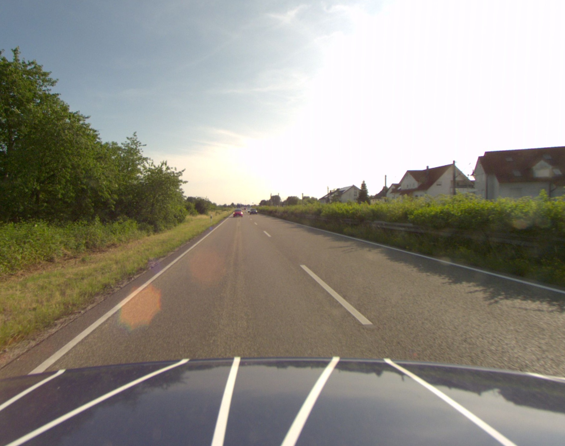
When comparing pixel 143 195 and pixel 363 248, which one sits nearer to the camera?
pixel 363 248

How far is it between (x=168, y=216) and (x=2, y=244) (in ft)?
55.0

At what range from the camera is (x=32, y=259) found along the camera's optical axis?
8.85 metres

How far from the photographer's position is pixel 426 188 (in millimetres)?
69582

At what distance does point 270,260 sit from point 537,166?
185 feet

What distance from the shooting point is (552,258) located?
6.88 m

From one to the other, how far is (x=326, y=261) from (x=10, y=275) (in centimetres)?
955

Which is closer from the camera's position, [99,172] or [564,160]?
[99,172]

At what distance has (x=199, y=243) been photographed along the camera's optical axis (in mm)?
13949

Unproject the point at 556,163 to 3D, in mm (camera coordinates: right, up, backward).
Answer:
(40589, 9189, -51271)

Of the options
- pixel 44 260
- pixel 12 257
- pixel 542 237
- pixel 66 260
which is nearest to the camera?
pixel 542 237

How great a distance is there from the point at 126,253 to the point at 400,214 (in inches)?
458

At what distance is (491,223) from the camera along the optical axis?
8.41 m

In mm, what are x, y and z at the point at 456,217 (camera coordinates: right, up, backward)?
(4849, 184, -9314)

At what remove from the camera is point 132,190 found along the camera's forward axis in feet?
77.1

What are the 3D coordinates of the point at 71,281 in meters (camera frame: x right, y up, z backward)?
(-5.23, -1.47, -6.52)

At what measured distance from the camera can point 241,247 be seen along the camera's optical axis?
40.3ft

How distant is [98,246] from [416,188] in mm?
72669

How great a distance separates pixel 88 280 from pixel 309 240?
10.1 meters

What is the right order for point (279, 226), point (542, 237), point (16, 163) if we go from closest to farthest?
point (542, 237) < point (16, 163) < point (279, 226)

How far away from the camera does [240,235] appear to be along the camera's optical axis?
57.1ft

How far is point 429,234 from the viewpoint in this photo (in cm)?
1046

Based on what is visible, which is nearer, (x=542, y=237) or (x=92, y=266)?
(x=542, y=237)
